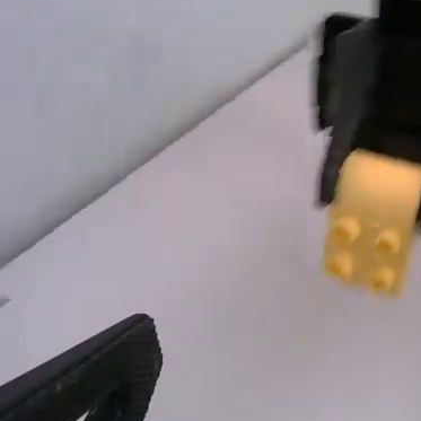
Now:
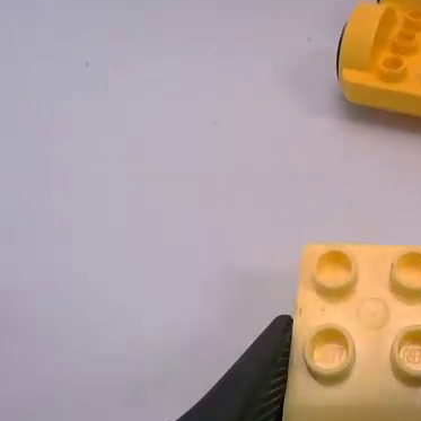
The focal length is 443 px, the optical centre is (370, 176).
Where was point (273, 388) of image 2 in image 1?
on the gripper
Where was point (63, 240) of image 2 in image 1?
out of view
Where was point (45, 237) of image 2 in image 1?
out of view
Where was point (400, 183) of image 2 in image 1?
out of view
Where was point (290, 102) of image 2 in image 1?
out of view
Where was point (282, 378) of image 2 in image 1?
on the gripper
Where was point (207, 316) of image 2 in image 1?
out of view
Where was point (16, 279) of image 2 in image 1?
out of view
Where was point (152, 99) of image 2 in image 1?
out of view
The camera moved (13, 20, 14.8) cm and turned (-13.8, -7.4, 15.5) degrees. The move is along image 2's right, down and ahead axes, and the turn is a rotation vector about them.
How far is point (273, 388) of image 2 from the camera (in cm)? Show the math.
Same point in image 1: it moves with the camera, so can't triangulate
Depth by eye ≈ 7.0 cm
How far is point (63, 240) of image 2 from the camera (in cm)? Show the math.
Same point in image 1: out of view, so can't triangulate
Depth by eye ≈ 13.8 cm
